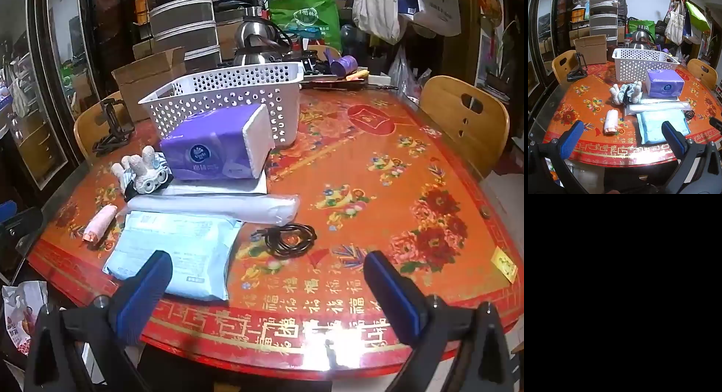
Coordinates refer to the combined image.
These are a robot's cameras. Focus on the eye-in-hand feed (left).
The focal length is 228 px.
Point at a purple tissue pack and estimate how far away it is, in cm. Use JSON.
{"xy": [215, 150], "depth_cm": 24.5}
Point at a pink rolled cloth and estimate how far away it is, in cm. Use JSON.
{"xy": [100, 224], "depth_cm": 25.6}
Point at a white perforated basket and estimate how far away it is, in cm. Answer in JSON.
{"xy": [212, 95], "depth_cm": 32.4}
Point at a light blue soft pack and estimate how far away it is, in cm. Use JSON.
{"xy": [175, 250], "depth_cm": 20.2}
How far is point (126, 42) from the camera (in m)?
0.935
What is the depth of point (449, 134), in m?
0.597
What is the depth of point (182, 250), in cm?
20.1
